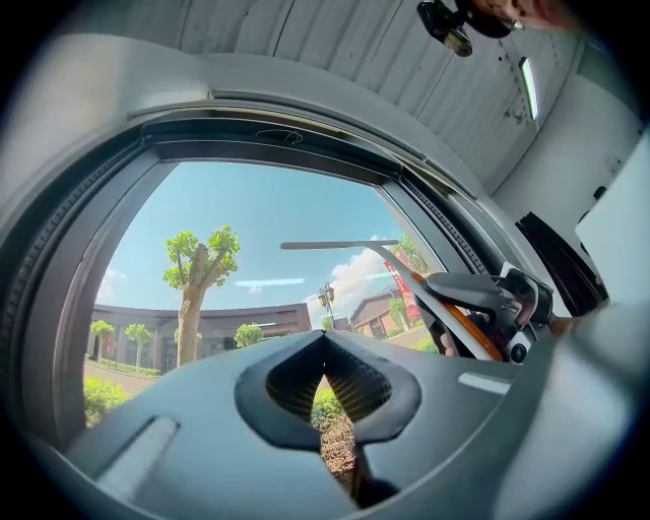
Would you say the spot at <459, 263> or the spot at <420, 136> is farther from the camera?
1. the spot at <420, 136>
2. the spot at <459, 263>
1. the spot at <420, 136>
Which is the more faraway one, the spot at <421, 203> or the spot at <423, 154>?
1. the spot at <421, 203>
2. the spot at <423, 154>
2. the spot at <423, 154>
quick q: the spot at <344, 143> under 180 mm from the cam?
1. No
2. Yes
1. No
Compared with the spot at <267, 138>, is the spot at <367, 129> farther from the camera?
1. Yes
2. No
1. Yes
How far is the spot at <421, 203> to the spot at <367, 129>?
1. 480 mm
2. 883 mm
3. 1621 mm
2. 883 mm
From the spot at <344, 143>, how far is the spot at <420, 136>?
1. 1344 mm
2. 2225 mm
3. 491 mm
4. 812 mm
1. 1344 mm
